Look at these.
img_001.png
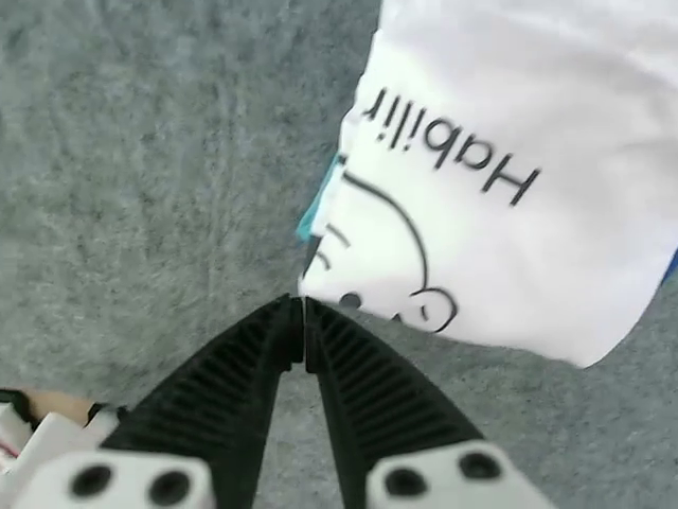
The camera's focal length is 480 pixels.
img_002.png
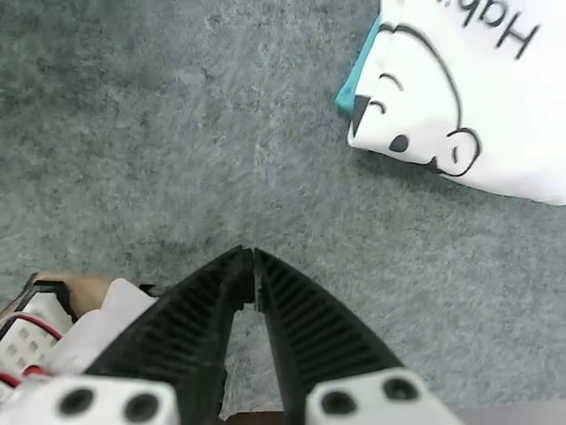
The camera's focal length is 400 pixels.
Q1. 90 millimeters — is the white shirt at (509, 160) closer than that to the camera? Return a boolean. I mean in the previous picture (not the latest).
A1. False

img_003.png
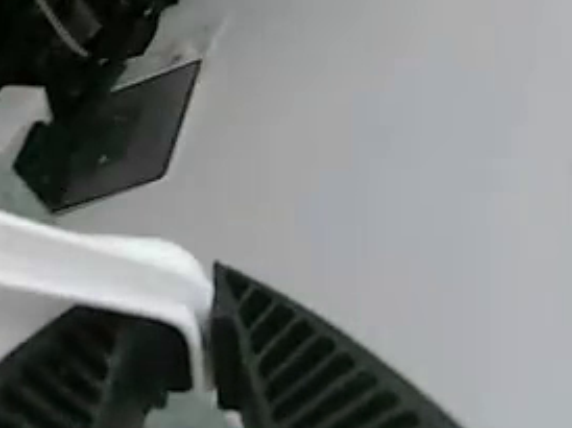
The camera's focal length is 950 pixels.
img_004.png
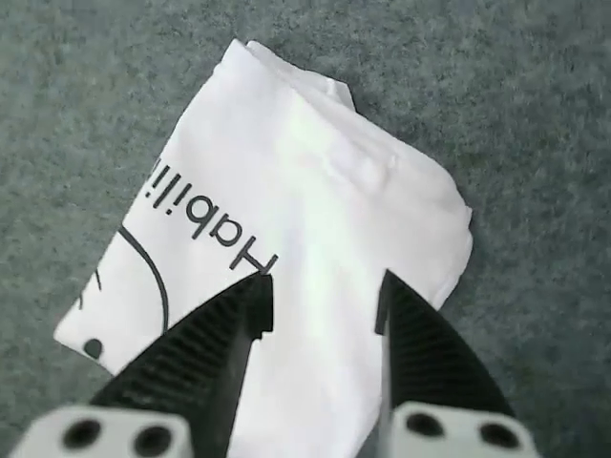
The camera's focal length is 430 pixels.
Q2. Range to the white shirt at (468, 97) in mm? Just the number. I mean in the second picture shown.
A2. 209

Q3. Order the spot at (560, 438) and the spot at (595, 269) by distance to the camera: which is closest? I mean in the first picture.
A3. spot at (595, 269)

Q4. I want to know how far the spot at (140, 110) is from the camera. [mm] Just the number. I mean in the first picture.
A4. 214

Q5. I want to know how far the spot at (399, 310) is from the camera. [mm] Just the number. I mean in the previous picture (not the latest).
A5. 799

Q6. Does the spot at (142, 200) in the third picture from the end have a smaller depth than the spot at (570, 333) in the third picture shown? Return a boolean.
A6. True

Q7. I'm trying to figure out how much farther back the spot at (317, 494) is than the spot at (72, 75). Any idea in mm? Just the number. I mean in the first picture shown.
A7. 98

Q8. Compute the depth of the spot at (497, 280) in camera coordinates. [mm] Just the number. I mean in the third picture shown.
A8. 757

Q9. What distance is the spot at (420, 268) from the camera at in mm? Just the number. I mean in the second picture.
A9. 276

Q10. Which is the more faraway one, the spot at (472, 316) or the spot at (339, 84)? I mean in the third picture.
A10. spot at (339, 84)

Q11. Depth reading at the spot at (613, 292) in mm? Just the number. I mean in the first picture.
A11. 206

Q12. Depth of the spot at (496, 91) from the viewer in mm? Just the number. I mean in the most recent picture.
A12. 208

